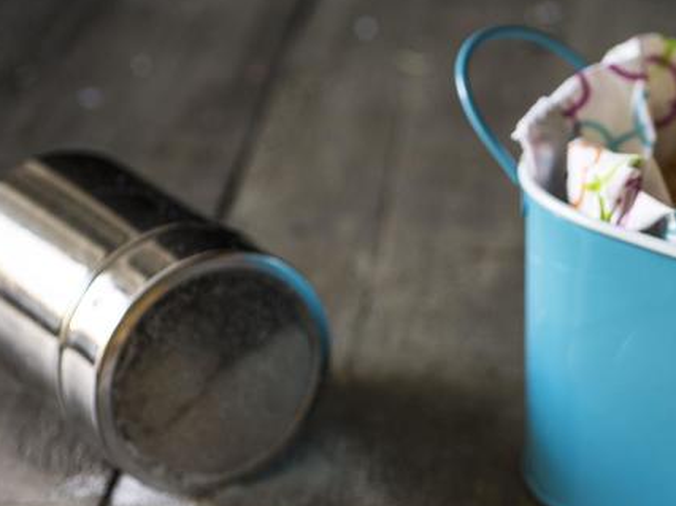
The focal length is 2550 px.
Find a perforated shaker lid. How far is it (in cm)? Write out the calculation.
Position in the image: (211, 371)
Endpoints: (129, 470), (294, 273)
Size in pixels = sqrt((294 - 129)^2 + (470 - 273)^2) = 257 px
Physical size: about 7.0 cm
Depth = focal length * physical size / size in pixels = 2550 * 7.0 / 257 = 69.5 cm
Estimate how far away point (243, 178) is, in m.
0.884
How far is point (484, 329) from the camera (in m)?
0.799
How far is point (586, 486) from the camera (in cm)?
68.8
